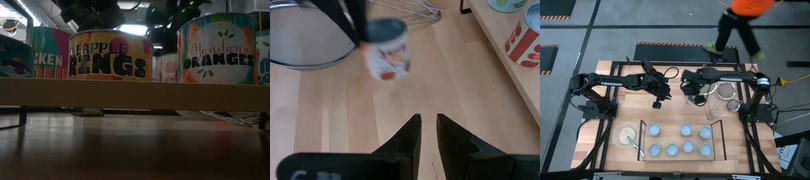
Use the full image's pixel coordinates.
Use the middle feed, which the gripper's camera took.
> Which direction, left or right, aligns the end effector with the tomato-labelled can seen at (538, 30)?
right
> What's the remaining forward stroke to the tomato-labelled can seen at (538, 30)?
10.6 centimeters
